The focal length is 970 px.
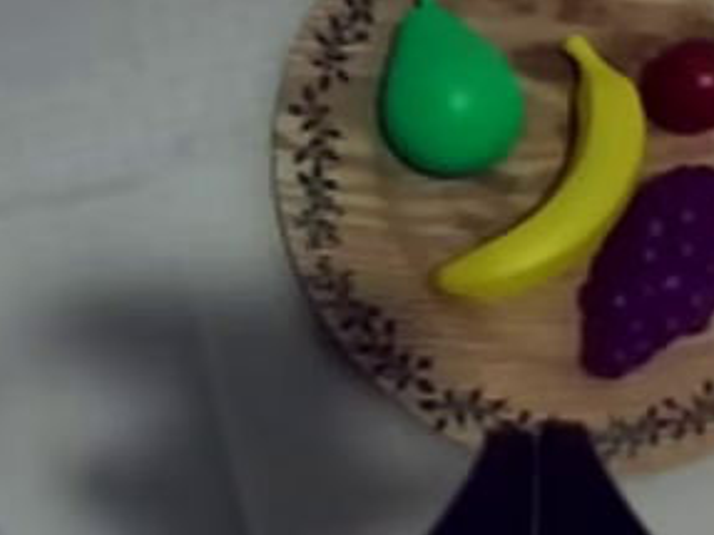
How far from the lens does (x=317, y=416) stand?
1.398ft

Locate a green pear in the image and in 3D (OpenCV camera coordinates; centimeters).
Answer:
[449,95], at (3.9, -7.4, 41.2)

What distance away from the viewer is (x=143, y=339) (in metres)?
0.423

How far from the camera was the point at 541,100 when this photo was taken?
0.466m

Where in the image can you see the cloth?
(85, 60)

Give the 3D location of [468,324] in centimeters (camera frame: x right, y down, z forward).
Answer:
(5.1, 2.6, 43.5)

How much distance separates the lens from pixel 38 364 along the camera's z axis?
415mm

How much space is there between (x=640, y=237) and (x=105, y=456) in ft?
0.846

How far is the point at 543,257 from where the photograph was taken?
41.5 cm

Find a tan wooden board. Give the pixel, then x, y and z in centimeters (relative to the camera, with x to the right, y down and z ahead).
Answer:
(364, 257), at (0.4, -0.4, 43.4)

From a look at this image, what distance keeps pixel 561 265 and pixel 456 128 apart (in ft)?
0.250

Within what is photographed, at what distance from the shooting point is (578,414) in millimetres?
428

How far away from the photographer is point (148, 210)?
0.433 m

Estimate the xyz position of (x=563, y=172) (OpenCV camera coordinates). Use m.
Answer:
(0.095, -0.044, 0.440)

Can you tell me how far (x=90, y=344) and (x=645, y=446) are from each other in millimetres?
255

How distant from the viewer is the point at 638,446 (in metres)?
0.426

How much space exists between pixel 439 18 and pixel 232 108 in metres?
0.104

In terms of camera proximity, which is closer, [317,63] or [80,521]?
[80,521]
